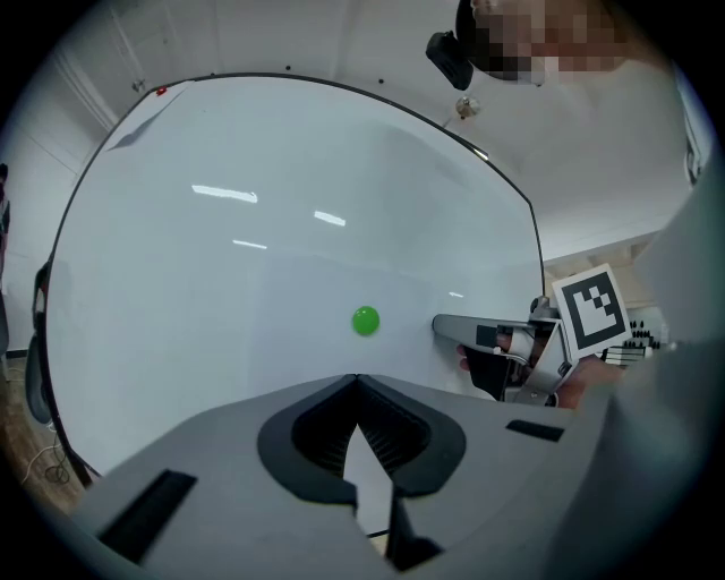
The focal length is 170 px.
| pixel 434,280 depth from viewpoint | 22cm. |
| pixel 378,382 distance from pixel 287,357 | 10cm. |
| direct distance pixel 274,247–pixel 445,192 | 28cm. |
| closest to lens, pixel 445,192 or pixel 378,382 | Pixel 378,382. |
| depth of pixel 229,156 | 15cm. |
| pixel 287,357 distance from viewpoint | 16cm. |
